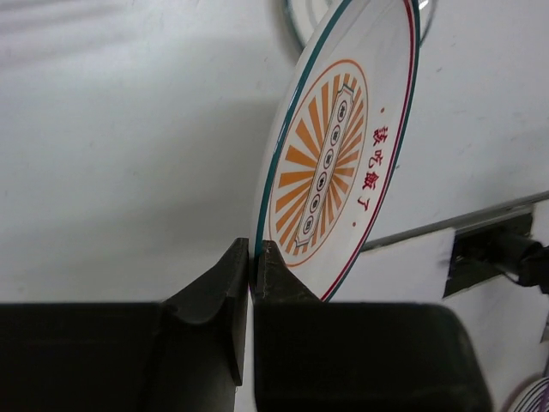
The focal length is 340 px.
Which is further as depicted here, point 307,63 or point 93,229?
point 93,229

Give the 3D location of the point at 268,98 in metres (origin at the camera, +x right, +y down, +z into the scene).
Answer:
(0.000, -0.109, 0.329)

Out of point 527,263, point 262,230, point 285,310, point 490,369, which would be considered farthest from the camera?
point 490,369

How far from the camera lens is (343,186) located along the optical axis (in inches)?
8.83

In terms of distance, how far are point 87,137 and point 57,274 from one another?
12.5cm

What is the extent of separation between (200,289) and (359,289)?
0.41 metres

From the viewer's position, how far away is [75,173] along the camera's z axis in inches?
11.01

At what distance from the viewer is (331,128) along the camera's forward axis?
0.19m

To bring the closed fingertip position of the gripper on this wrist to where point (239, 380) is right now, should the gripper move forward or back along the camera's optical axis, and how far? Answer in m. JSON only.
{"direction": "back", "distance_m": 0.050}

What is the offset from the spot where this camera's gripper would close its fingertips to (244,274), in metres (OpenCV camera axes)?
(-0.003, 0.005, -0.034)

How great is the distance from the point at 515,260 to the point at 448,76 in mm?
291

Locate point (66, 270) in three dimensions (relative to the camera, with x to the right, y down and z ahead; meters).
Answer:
(-0.181, 0.055, 0.300)

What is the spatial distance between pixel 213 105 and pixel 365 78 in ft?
0.53

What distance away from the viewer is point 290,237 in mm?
185

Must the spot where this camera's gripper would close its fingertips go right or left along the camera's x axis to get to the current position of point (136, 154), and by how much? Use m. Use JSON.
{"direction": "left", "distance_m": 0.110}

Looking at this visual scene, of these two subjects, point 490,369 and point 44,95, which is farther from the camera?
point 490,369

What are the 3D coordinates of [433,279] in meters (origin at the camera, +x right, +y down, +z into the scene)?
(0.259, 0.109, 0.522)

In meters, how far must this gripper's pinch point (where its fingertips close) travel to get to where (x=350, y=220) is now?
0.11

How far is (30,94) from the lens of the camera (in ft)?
0.82

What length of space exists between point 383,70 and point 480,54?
329 millimetres

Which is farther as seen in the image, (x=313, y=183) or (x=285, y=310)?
(x=313, y=183)

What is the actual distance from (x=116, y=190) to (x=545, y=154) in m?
0.65

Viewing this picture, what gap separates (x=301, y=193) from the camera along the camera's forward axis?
7.16 inches

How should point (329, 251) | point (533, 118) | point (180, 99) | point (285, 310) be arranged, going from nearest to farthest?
point (285, 310)
point (329, 251)
point (180, 99)
point (533, 118)

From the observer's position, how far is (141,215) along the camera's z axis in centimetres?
31.2

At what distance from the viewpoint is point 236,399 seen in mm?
91

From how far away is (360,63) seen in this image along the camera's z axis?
182 mm
